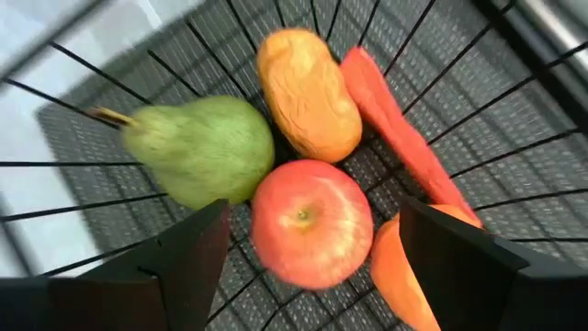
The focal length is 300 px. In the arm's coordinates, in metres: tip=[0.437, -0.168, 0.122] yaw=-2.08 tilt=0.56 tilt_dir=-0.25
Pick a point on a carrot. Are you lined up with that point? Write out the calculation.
Carrot: at (395, 138)
Going straight down, the gripper lands at: (327, 215)
Offset right in the picture ≈ 0.043 m
Offset up in the picture ≈ 0.049 m
Picture right, in the arm's axes = (cos(yaw), sin(yaw)) = (cos(-2.08), sin(-2.08)) = (-0.487, -0.873)
Picture up, in the arm's axes = (-sin(yaw), cos(yaw)) = (0.873, -0.487)
Move = offset right * picture right + offset up * picture up = 0.043 * (-0.487, -0.873) + 0.049 * (0.873, -0.487) = (0.022, -0.061) m
Target = tip + move = (0.437, -0.168) + (0.022, -0.061) = (0.459, -0.229) m
Length of the move = sqrt(0.022^2 + (-0.061)^2) = 0.065 m
Lined up (within 0.02 m)? 0.065 >= 0.02, so no
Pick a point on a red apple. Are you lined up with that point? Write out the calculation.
Red apple: at (312, 223)
Going straight down, the gripper lands at: (327, 215)
Offset right in the picture ≈ -0.008 m
Offset up in the picture ≈ -0.004 m
Picture right, in the arm's axes = (cos(yaw), sin(yaw)) = (cos(-2.08), sin(-2.08)) = (-0.487, -0.873)
Picture up, in the arm's axes = (-sin(yaw), cos(yaw)) = (0.873, -0.487)
Move = offset right * picture right + offset up * picture up = -0.008 * (-0.487, -0.873) + (-0.004) * (0.873, -0.487) = (0.000, 0.009) m
Target = tip + move = (0.437, -0.168) + (0.000, 0.009) = (0.437, -0.159) m
Length of the move = sqrt(0.000^2 + 0.009^2) = 0.009 m
Lined up (within 0.02 m)? 0.009 < 0.02, so yes
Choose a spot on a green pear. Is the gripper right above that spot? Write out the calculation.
Green pear: at (198, 151)
Going straight down, the gripper lands at: (327, 215)
Offset right in the picture ≈ -0.067 m
Offset up in the picture ≈ 0.034 m
Picture right, in the arm's axes = (cos(yaw), sin(yaw)) = (cos(-2.08), sin(-2.08)) = (-0.487, -0.873)
Picture up, in the arm's axes = (-sin(yaw), cos(yaw)) = (0.873, -0.487)
Move = offset right * picture right + offset up * picture up = -0.067 * (-0.487, -0.873) + 0.034 * (0.873, -0.487) = (0.062, 0.042) m
Target = tip + move = (0.437, -0.168) + (0.062, 0.042) = (0.499, -0.126) m
Length of the move = sqrt(0.062^2 + 0.042^2) = 0.075 m
Lined up (within 0.02 m)? 0.075 >= 0.02, so no
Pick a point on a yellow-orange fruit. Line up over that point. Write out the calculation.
Yellow-orange fruit: at (308, 92)
Going straight down, the gripper lands at: (327, 215)
Offset right in the picture ≈ -0.010 m
Offset up in the picture ≈ 0.070 m
Picture right, in the arm's axes = (cos(yaw), sin(yaw)) = (cos(-2.08), sin(-2.08)) = (-0.487, -0.873)
Picture up, in the arm's axes = (-sin(yaw), cos(yaw)) = (0.873, -0.487)
Move = offset right * picture right + offset up * picture up = -0.010 * (-0.487, -0.873) + 0.070 * (0.873, -0.487) = (0.066, -0.025) m
Target = tip + move = (0.437, -0.168) + (0.066, -0.025) = (0.503, -0.193) m
Length of the move = sqrt(0.066^2 + (-0.025)^2) = 0.071 m
Already lined up (within 0.02 m)? 0.071 >= 0.02, so no
